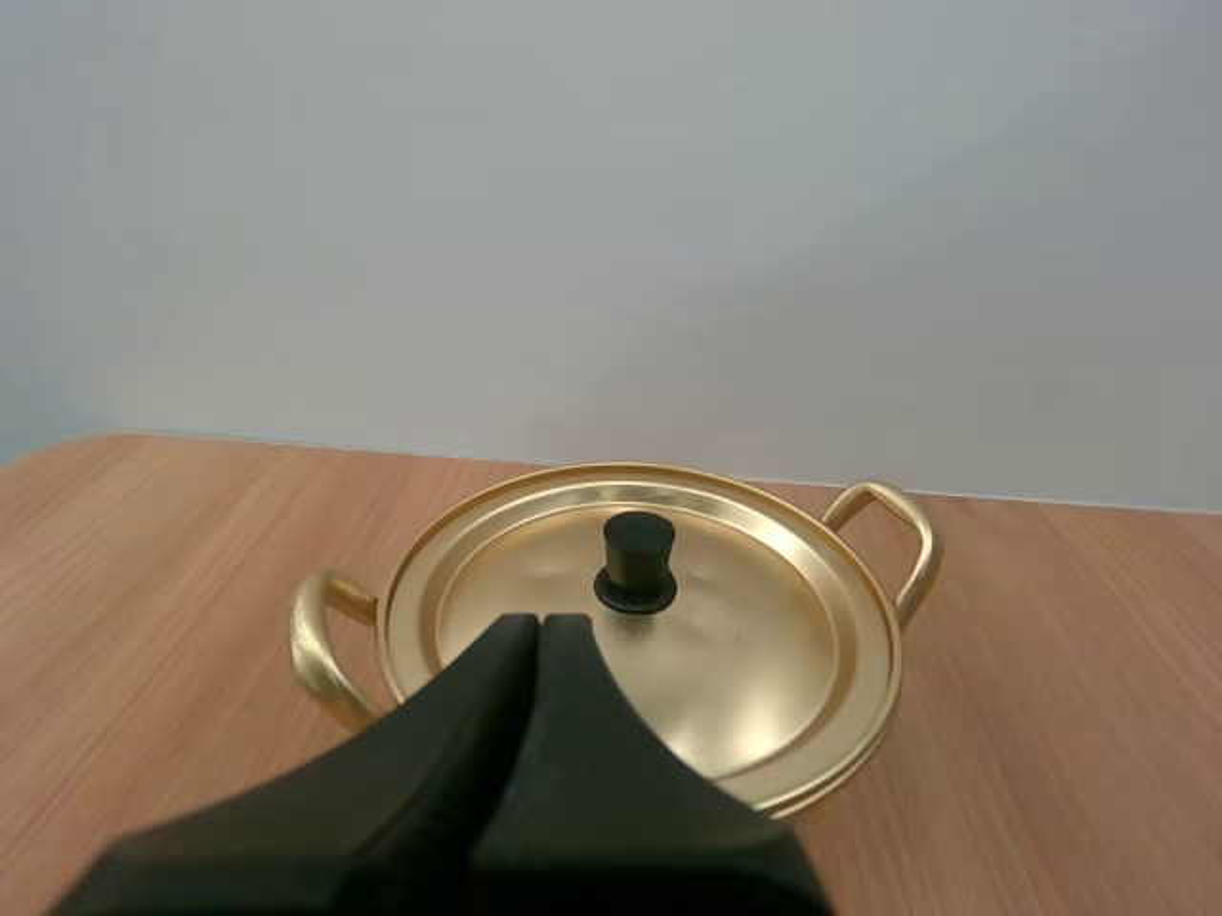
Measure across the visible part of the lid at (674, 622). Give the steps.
Physical size ≈ 15.5 cm
Opposite edges: (415, 544), (895, 690)
Size in the image = √((895 − 415)² + (690 − 544)²) = 502 px
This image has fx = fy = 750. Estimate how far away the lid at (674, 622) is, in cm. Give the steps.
Distance from the camera = focal length × physical size / size in the image = 750 × 15.5 / 502 = 23.2 cm
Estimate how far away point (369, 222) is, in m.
0.38
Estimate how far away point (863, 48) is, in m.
0.33
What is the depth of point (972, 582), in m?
0.37
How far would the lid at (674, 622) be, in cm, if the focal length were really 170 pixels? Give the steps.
Distance from the camera = focal length × physical size / size in the image = 170 × 15.5 / 502 = 5.2 cm
